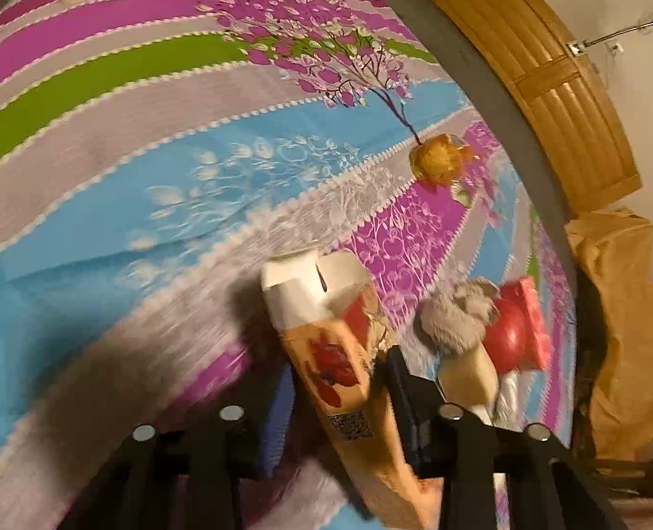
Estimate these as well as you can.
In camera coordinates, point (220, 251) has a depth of 13 cm.
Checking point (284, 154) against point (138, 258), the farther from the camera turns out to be point (284, 154).
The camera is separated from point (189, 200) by 13 cm.
